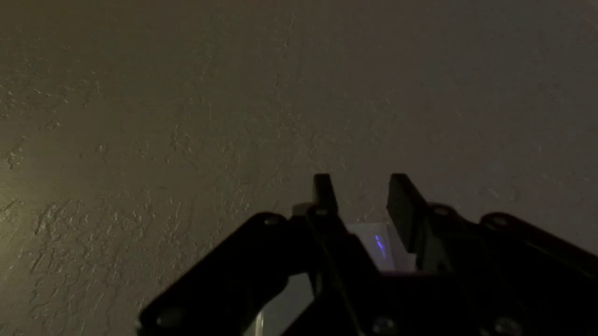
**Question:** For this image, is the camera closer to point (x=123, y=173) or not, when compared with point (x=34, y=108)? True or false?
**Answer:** true

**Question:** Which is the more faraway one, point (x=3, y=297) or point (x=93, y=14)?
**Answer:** point (x=93, y=14)

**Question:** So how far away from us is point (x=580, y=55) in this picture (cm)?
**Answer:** 29.7

